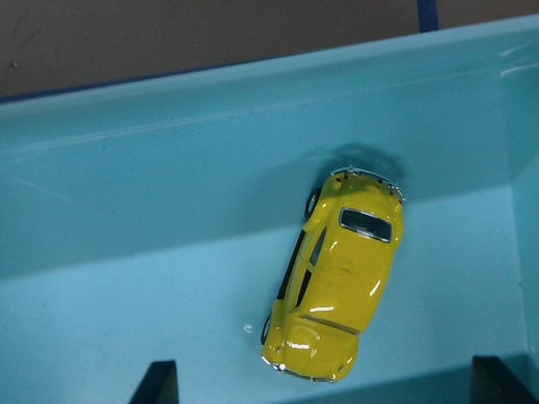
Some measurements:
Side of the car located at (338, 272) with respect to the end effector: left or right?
Right.
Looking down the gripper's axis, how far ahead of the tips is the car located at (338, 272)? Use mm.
~54 millimeters.
